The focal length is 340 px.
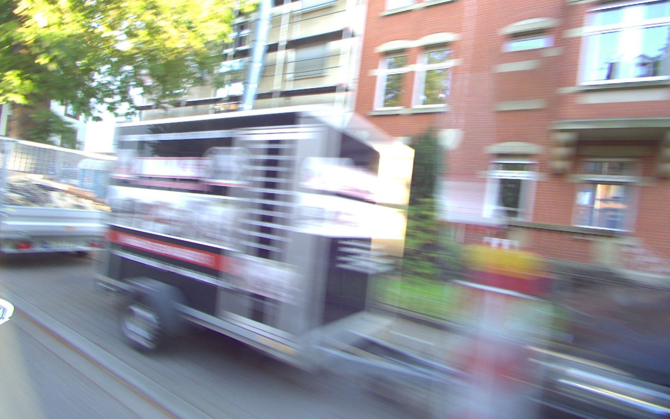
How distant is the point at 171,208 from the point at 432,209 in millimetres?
6702

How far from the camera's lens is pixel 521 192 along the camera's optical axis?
49.4 feet

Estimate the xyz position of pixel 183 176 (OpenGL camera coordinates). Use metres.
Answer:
(-1.54, 0.41, -3.46)

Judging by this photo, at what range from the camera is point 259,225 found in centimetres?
285

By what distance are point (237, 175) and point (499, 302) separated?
659cm

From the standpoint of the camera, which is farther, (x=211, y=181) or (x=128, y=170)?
(x=128, y=170)

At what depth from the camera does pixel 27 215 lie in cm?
540

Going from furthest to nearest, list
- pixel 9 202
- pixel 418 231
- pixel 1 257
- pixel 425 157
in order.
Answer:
pixel 418 231
pixel 425 157
pixel 1 257
pixel 9 202

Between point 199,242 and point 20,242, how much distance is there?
4365 mm

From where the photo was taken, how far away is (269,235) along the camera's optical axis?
2758mm

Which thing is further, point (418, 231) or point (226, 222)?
point (418, 231)

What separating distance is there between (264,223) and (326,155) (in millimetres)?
749

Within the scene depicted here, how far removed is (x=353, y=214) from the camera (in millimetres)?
3125

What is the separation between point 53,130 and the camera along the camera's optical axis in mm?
8685

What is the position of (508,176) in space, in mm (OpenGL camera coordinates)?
(5334, 1263, -10674)

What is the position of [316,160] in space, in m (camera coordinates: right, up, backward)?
(-0.15, 0.42, -2.55)

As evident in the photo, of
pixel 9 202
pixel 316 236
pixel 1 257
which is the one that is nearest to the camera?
pixel 316 236

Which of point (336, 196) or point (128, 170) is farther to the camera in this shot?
point (128, 170)

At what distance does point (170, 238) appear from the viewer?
137 inches

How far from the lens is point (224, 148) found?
10.3 ft

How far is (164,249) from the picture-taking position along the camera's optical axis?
3504mm

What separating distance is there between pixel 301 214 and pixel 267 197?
37 centimetres

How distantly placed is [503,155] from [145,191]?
10.2m
